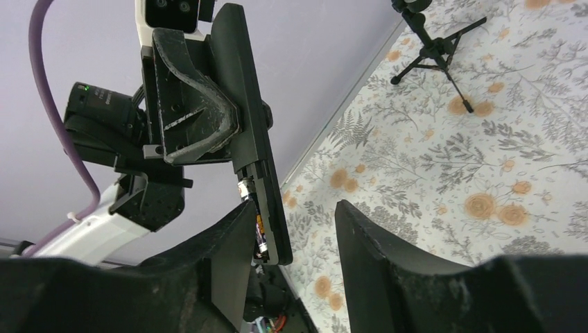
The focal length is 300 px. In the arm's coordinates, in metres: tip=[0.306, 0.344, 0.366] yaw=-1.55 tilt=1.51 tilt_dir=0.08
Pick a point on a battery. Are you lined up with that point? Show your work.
Battery: pixel (245, 185)
Spot straight below the gripper: (506, 304)
Gap right in the picture ~ -0.029 m
Gap up in the picture ~ 0.020 m
Picture right, in the arm's axes = (cos(yaw), sin(yaw)) = (cos(-1.55), sin(-1.55)) = (0.021, -1.000)
Picture up, in the arm's axes = (-sin(yaw), cos(yaw)) = (1.000, 0.021)
Move = gap right * picture right + gap up * picture up = -0.029 * (0.021, -1.000) + 0.020 * (1.000, 0.021) = (0.019, 0.029) m
Target = tip + move = (0.306, 0.344) + (0.019, 0.029) = (0.325, 0.373) m
Length of the move = sqrt(0.019**2 + 0.029**2) = 0.035 m
Lined up (within 0.02 m)? 0.035 >= 0.02, so no
